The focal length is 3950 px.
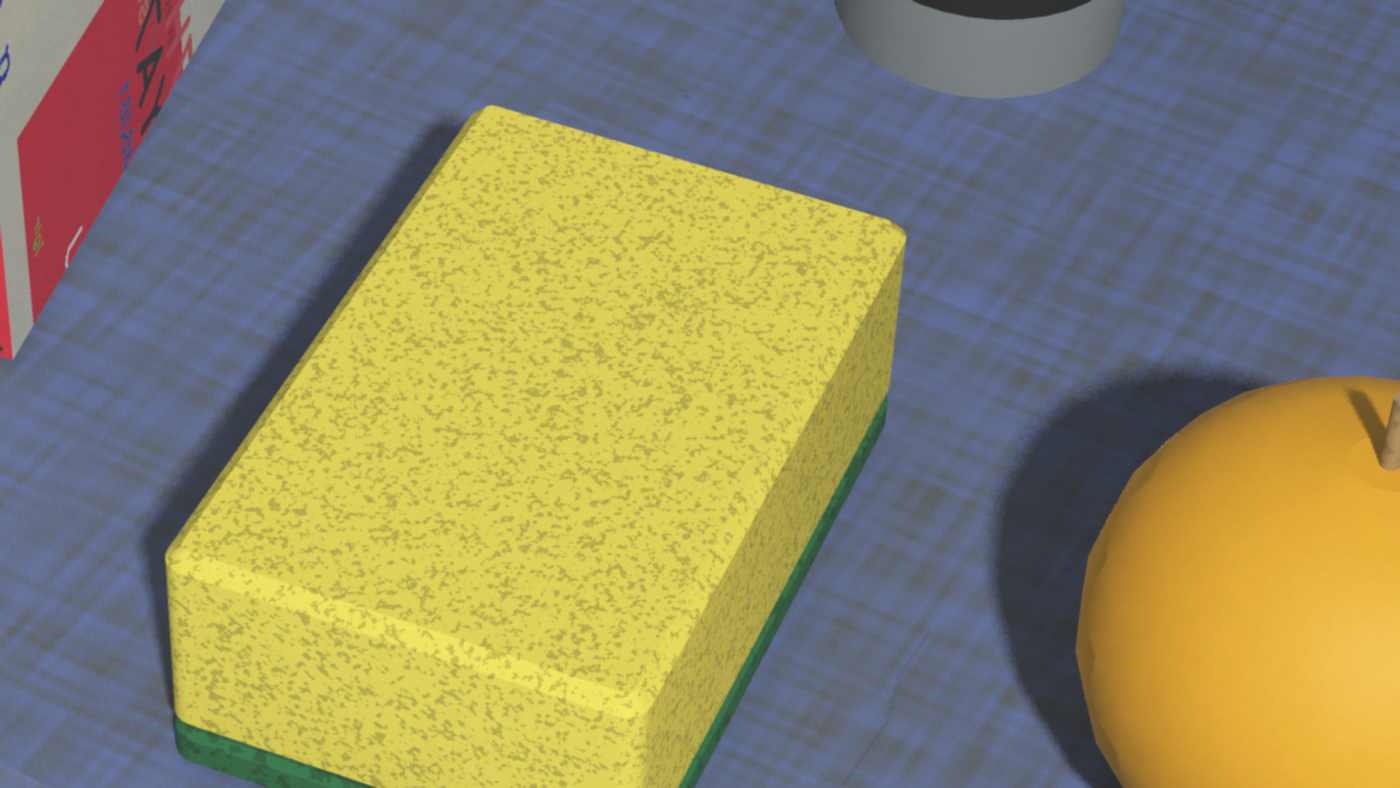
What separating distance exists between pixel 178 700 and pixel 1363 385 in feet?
0.487

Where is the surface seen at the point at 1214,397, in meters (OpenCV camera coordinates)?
(0.071, 0.000, 0.549)

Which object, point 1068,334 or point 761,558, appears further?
point 1068,334

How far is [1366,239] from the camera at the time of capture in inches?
22.64

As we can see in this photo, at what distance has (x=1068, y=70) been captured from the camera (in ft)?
1.954

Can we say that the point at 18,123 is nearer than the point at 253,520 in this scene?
No

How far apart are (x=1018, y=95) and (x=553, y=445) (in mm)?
140

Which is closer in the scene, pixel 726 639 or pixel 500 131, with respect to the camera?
pixel 726 639

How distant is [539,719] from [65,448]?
10.2 centimetres

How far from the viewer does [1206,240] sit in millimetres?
573

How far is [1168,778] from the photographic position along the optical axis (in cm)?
45.8

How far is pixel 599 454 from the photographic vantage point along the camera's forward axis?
482 millimetres

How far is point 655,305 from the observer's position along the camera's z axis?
50.2 cm

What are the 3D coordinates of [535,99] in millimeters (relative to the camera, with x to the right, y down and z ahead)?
(-25, -44, 589)

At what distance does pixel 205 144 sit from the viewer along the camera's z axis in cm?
57.8

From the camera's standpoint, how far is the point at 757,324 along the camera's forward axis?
1.643 ft

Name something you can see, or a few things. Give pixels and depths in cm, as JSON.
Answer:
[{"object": "sponge", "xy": [537, 477], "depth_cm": 47.9}]

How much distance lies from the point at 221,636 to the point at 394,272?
2.29 inches
